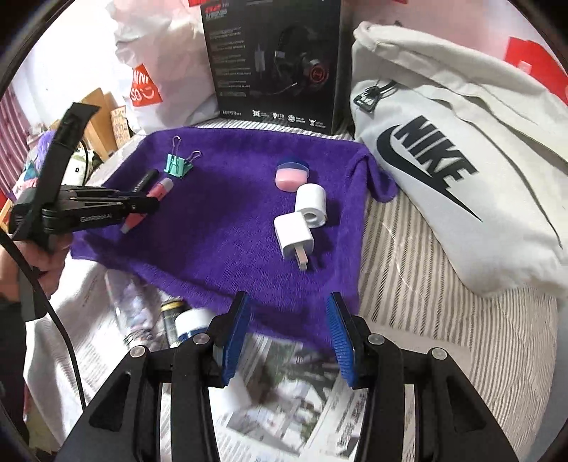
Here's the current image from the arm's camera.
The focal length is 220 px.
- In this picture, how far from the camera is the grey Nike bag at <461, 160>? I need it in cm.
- The depth is 13.2 cm.
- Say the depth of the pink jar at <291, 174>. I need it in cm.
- Its depth is about 22.0 cm.
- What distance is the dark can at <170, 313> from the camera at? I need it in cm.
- I'd say 15.7 cm.
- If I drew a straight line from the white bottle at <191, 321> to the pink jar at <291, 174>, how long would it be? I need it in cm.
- approx 16.7 cm
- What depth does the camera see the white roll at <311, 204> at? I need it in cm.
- Looks like 18.4 cm.
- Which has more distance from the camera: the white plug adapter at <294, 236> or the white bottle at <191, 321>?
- That's the white plug adapter.
